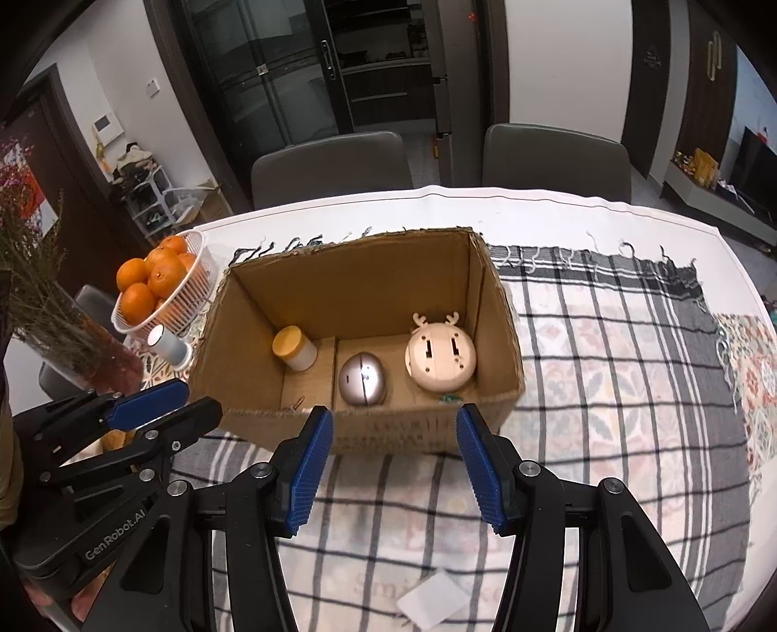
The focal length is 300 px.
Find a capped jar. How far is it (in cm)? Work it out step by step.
Pixel: (294, 348)
Edge pixels: (282, 361), (307, 336)
Apparent size = √((307 − 282)² + (361 − 336)²) = 35 px
Real size ≈ 3.9 cm
Distance = focal length × real size / apparent size = 300 × 3.9 / 35 = 33.4 cm
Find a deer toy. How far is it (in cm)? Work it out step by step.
Pixel: (441, 360)
Edge pixels: (439, 322), (442, 393)
Apparent size = √((442 − 439)² + (393 − 322)²) = 71 px
Real size ≈ 7.2 cm
Distance = focal length × real size / apparent size = 300 × 7.2 / 71 = 30.4 cm
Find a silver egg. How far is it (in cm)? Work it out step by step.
Pixel: (362, 379)
Edge pixels: (340, 379), (384, 379)
Apparent size = 384 − 340 = 44 px
Real size ≈ 4.7 cm
Distance = focal length × real size / apparent size = 300 × 4.7 / 44 = 32.0 cm
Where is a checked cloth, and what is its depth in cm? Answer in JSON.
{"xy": [607, 370], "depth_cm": 29.1}
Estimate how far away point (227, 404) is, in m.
0.228
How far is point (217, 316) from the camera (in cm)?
22.9
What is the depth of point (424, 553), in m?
0.227
